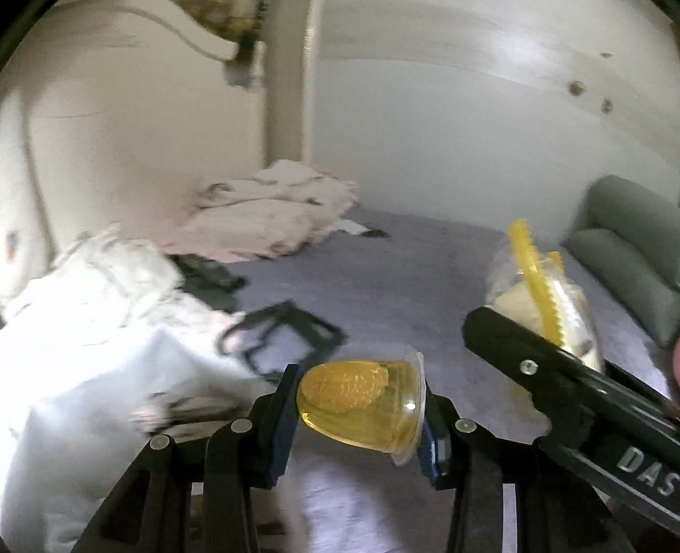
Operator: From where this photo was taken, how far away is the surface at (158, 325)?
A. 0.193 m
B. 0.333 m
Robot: B
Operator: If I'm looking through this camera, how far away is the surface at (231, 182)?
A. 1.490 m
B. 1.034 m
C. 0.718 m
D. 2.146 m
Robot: C
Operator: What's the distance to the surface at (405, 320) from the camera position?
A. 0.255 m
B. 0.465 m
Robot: B
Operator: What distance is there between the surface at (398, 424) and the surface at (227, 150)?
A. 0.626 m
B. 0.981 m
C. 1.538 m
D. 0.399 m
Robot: B
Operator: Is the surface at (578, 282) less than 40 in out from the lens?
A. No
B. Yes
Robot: B
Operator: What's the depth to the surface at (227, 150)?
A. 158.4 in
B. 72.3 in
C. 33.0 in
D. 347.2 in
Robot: C
